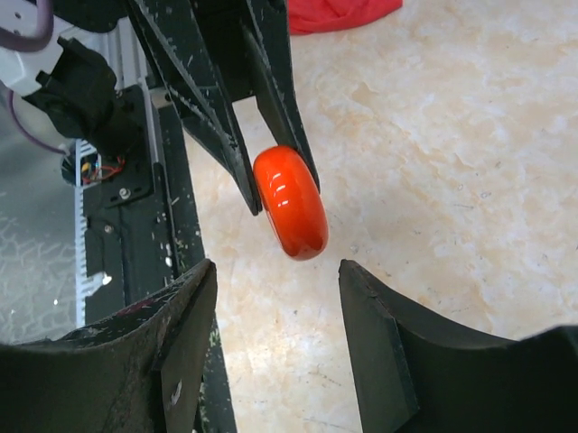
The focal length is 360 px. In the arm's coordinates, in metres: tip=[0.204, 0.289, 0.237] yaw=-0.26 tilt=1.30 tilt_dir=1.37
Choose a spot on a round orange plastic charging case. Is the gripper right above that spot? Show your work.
Round orange plastic charging case: pixel (285, 184)
Going straight down, the gripper lands at: (327, 330)
Offset right in the picture ≈ 0.008 m (measured in the arm's xy plane; from this camera angle, the point appears left of the landing spot)
Offset up in the picture ≈ 0.024 m
Picture right, in the arm's axes = (cos(yaw), sin(yaw)) = (cos(-0.26), sin(-0.26)) = (0.966, -0.257)
Picture up, in the arm's axes = (-sin(yaw), cos(yaw)) = (0.257, 0.966)
Move = offset right * picture right + offset up * picture up = 0.008 * (0.966, -0.257) + 0.024 * (0.257, 0.966) = (0.014, 0.021) m
Target = tip + move = (0.204, 0.289) + (0.014, 0.021) = (0.218, 0.310) m
Length of the move = sqrt(0.014^2 + 0.021^2) = 0.025 m
Lined up (within 0.02 m)? 0.025 >= 0.02, so no
